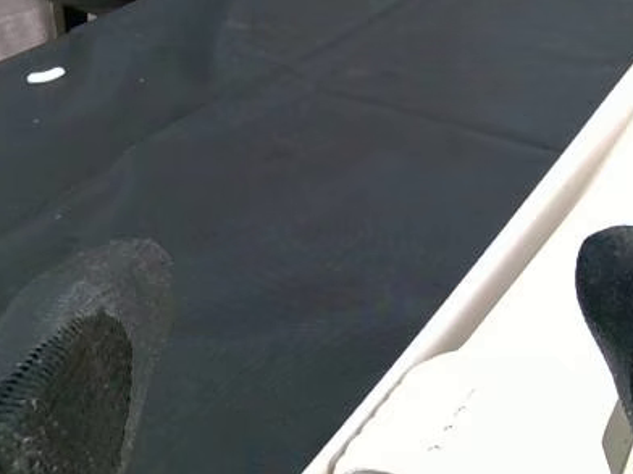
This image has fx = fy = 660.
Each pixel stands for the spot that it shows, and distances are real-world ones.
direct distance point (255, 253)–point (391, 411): 13.0 centimetres
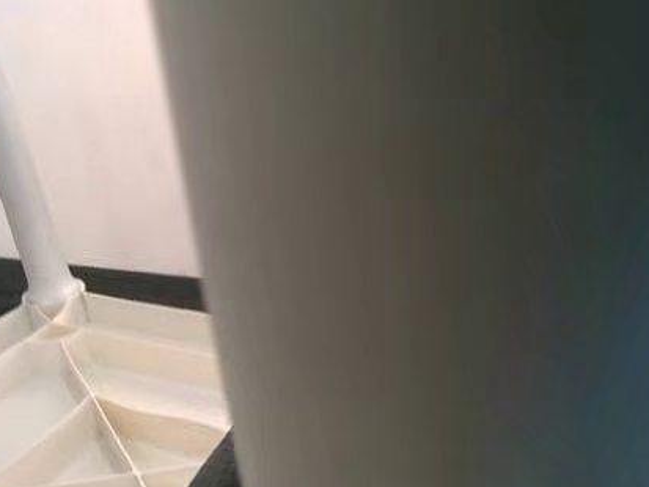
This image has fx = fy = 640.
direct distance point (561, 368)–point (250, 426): 3.2 centimetres
